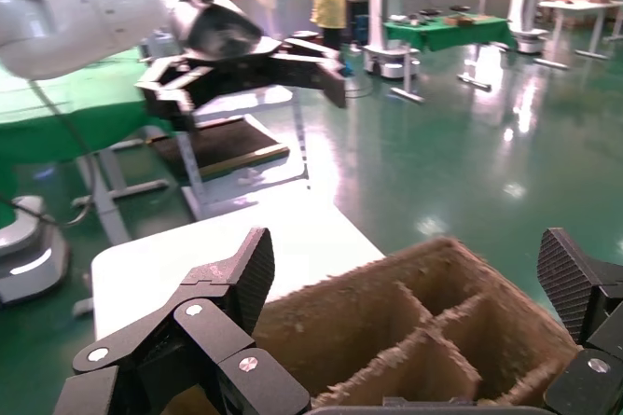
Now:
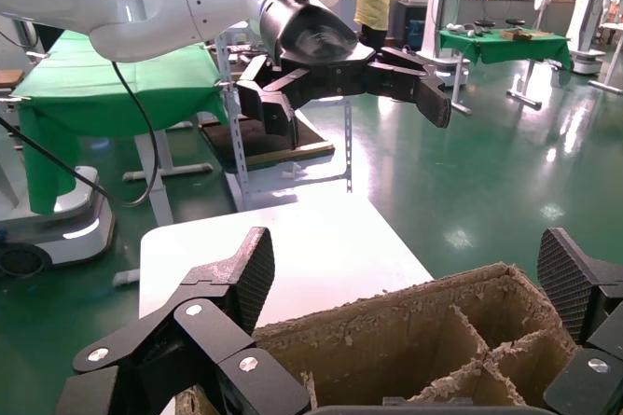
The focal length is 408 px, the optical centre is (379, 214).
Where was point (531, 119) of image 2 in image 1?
[483, 102]
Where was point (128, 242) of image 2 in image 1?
[85, 269]
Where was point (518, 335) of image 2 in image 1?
[460, 301]
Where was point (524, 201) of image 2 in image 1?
[486, 182]
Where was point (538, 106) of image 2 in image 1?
[489, 88]
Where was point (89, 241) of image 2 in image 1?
[41, 273]
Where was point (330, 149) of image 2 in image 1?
[285, 151]
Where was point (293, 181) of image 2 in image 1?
[251, 186]
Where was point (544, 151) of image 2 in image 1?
[500, 132]
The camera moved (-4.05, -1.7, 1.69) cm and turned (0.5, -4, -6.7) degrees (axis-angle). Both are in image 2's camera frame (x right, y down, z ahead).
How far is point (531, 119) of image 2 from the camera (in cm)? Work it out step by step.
Match in image 1: (483, 102)
Lens distortion: small
With the camera's turn undone = (483, 102) rotated by (-0.5, 4, 6.7) degrees = (526, 118)
Disparity in x = 526 - 531 = -5 px, too small to triangulate
Depth ~ 406.4 cm
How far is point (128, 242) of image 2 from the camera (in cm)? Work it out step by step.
Match in image 1: (85, 269)
Lens distortion: small
With the camera's turn undone = (85, 269) rotated by (-0.5, 4, 6.7) degrees = (122, 238)
Disparity in x = 122 - 128 = -6 px, too small to triangulate
Depth ~ 200.4 cm
